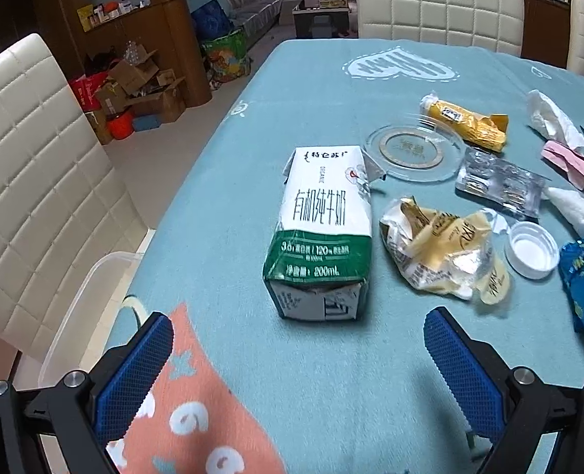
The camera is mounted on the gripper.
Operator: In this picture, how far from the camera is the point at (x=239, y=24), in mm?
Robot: 2497
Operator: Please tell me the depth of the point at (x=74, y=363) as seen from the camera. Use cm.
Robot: 34.5
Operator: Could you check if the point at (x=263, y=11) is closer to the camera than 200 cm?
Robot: no
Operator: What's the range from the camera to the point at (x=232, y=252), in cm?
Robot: 19.8
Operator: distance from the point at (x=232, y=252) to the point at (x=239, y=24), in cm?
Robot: 313.4
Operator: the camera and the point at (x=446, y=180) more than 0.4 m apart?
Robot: no
